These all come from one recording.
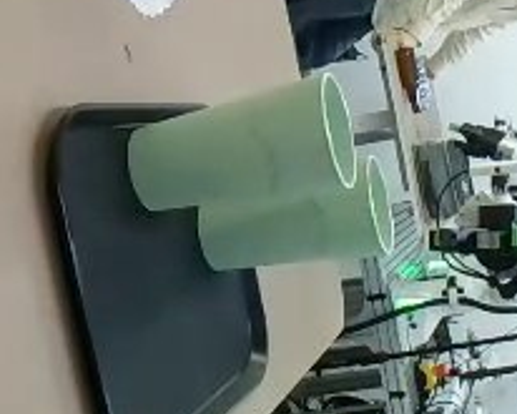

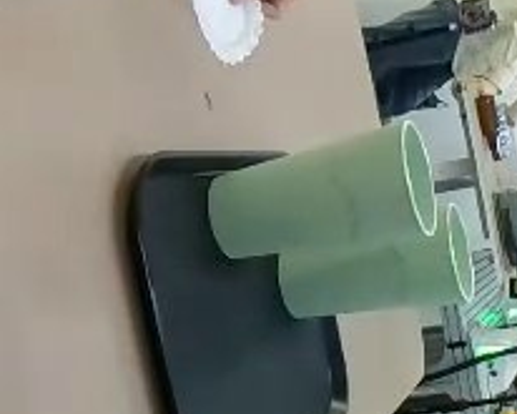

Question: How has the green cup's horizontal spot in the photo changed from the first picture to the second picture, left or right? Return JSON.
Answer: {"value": "right"}

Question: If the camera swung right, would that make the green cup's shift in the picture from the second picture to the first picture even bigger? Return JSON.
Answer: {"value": "yes"}

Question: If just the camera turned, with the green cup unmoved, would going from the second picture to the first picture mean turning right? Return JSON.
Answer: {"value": "yes"}

